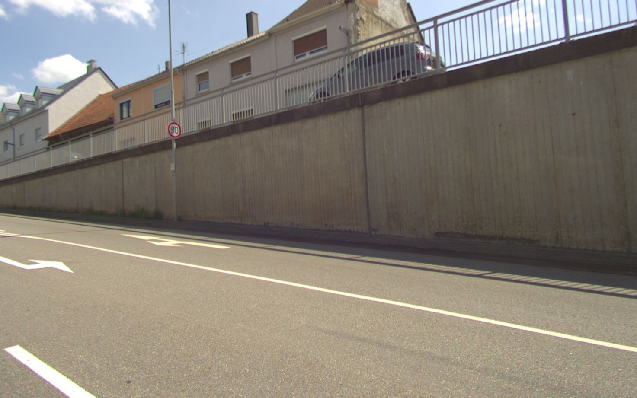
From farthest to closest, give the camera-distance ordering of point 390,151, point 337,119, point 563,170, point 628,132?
1. point 337,119
2. point 390,151
3. point 563,170
4. point 628,132

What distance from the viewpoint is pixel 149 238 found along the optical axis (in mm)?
11586

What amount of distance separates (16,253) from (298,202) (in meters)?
6.87

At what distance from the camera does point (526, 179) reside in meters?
8.68

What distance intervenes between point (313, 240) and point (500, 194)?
13.7 ft

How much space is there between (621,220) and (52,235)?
1397 centimetres

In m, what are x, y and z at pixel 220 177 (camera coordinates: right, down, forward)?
(-3.26, -0.69, 14.08)

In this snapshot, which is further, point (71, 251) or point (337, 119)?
point (337, 119)

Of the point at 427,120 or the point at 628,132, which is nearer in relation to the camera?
the point at 628,132

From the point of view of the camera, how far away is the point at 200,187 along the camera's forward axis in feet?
48.1

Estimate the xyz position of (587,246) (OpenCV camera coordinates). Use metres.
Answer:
(4.79, 0.82, 8.19)

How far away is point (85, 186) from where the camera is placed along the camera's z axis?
20.0 m

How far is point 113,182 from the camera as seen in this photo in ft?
60.2

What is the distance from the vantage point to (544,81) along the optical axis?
8.44m

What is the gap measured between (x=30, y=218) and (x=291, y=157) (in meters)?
15.3

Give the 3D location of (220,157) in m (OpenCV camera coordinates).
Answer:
(-3.26, -1.35, 14.00)

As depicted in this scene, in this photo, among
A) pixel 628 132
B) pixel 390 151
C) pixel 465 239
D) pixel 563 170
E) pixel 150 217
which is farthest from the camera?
pixel 150 217

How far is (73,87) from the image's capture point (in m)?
40.4

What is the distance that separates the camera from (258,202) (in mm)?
13027

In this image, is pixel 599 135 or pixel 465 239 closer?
pixel 599 135

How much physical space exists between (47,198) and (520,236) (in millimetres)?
23595

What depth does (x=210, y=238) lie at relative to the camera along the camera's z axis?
37.4ft

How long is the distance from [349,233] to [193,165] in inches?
268
